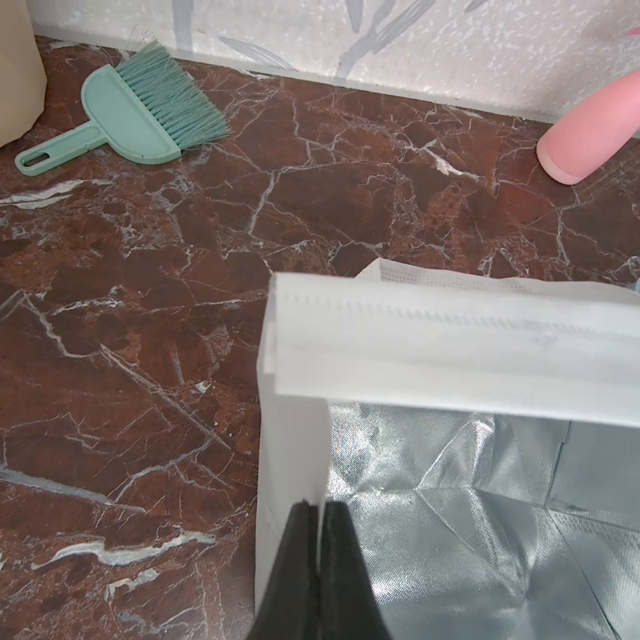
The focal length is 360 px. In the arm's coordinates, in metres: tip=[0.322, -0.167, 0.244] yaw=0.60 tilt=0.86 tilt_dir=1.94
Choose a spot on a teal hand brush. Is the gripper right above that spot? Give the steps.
Teal hand brush: at (137, 121)
Spot straight below the gripper: (250, 479)
Offset right in the picture: about -0.139 m
Offset up in the picture: about 0.324 m
Picture right, in the arm's axes = (cos(yaw), sin(yaw)) = (cos(0.60), sin(0.60)) = (0.825, 0.565)
Picture up, in the arm's axes = (-sin(yaw), cos(yaw)) = (-0.565, 0.825)
Move = offset right * picture right + offset up * picture up = -0.139 * (0.825, 0.565) + 0.324 * (-0.565, 0.825) = (-0.298, 0.189) m
Target = tip + move = (0.322, -0.167) + (-0.298, 0.189) = (0.024, 0.022) m
Distance to move = sqrt((-0.298)^2 + 0.189^2) = 0.353 m
Lined up (within 0.02 m)? 0.353 >= 0.02, so no
